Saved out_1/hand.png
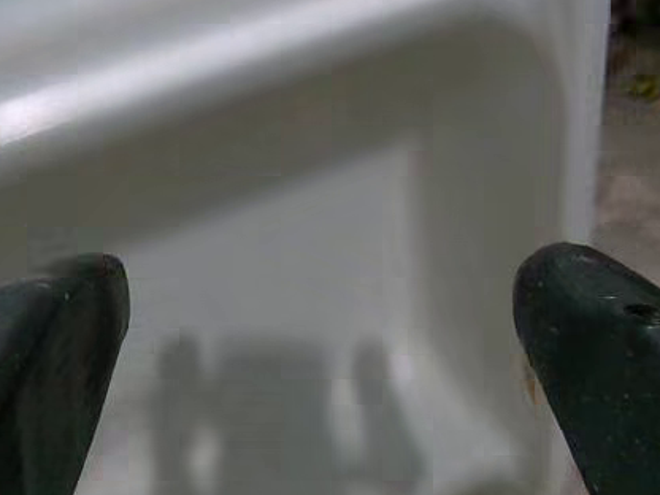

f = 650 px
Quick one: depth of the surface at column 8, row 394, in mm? Approx. 63 millimeters.
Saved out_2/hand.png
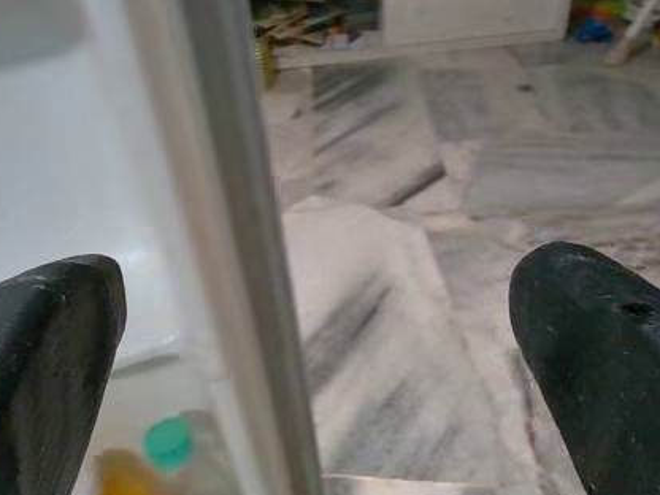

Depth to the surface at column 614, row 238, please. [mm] Approx. 1297 millimeters.
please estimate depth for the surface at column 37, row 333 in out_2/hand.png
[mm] Approx. 67 millimeters.
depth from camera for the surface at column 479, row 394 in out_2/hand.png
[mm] Approx. 1028 millimeters.
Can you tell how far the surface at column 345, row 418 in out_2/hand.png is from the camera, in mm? Approx. 1005 millimeters.
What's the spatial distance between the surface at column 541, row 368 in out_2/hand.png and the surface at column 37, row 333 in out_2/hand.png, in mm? Approx. 69 millimeters.
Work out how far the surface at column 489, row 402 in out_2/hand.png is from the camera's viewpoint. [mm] Approx. 1016 millimeters.
